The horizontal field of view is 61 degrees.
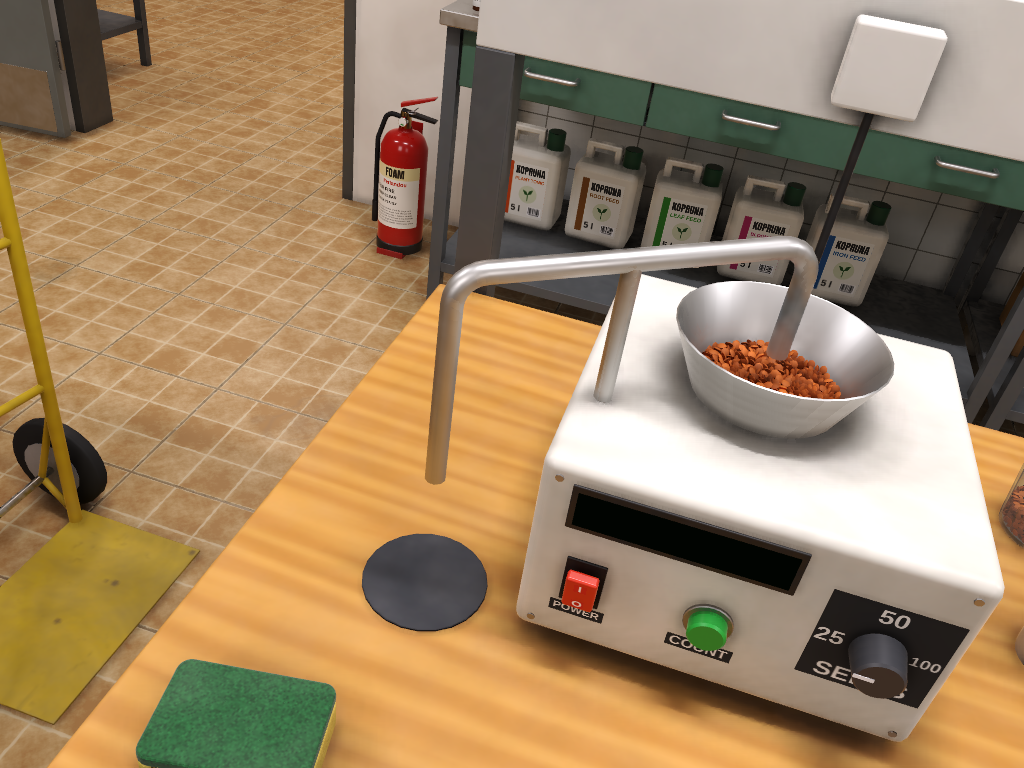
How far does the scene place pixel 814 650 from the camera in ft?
1.713

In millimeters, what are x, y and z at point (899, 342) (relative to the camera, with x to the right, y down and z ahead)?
(296, -32, 665)

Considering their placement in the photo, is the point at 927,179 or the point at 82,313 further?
the point at 82,313

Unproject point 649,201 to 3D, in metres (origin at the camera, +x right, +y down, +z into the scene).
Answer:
(0.441, -0.585, 2.786)

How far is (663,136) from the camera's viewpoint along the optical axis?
266.3 cm

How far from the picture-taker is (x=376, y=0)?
2698 millimetres

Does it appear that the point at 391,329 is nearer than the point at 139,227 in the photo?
Yes

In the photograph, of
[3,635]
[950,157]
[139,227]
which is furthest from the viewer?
[139,227]

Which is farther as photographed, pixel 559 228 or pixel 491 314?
pixel 559 228

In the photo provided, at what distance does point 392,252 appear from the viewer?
2.793 metres

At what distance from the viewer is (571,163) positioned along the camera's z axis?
2.794 meters

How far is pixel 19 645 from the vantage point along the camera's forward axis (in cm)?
149.8

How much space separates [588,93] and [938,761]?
1734 millimetres

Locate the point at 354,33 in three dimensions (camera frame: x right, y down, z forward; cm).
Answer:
(-50.2, -111.7, 277.1)

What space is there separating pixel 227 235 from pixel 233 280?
28.9cm

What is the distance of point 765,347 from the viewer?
24.20 inches

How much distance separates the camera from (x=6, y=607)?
1.555 meters

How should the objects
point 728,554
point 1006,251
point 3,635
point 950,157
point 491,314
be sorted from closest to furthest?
point 728,554
point 491,314
point 3,635
point 950,157
point 1006,251

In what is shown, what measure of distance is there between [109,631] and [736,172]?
209.3 cm

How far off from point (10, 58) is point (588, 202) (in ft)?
7.060

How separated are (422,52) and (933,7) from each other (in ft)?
7.423

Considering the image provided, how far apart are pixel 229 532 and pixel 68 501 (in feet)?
1.008

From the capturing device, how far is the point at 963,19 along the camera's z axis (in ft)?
2.288
